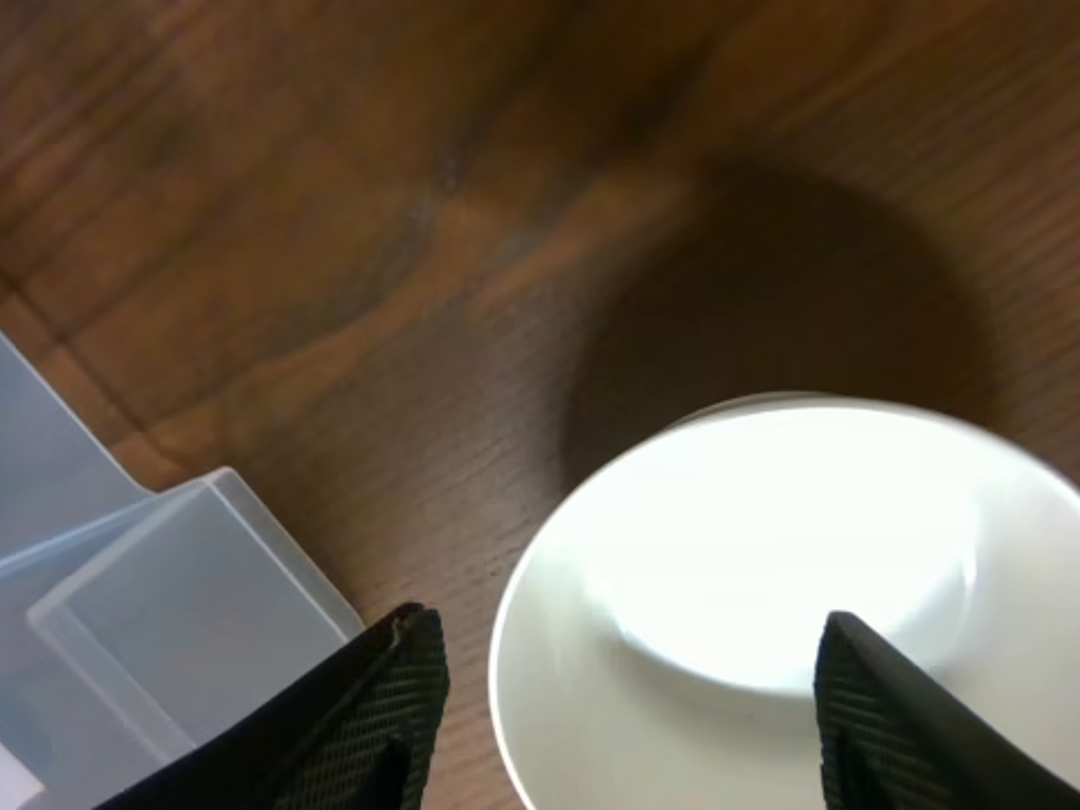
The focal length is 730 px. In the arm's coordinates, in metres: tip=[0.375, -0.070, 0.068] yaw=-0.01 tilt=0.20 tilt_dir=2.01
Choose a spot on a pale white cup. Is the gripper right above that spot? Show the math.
Pale white cup: pixel (804, 505)
Spot straight below the gripper: (652, 471)
Gap right in the image ≈ 0.035 m
Gap up in the image ≈ -0.008 m
Image right, in the arm's axes = (cos(yaw), sin(yaw)) = (cos(-0.01), sin(-0.01)) = (1.000, -0.010)
Image up, in the arm's axes = (-sin(yaw), cos(yaw)) = (0.010, 1.000)
Move = gap right × image right + gap up × image up = 0.035 × (1.000, -0.010) + (-0.008) × (0.010, 1.000) = (0.035, -0.008) m
New position = tip + move = (0.375, -0.070) + (0.035, -0.008) = (0.410, -0.078) m
Distance to move = √(0.035² + (-0.008)²) = 0.036 m
Lined up (within 0.02 m)? 0.036 ≥ 0.02, so no
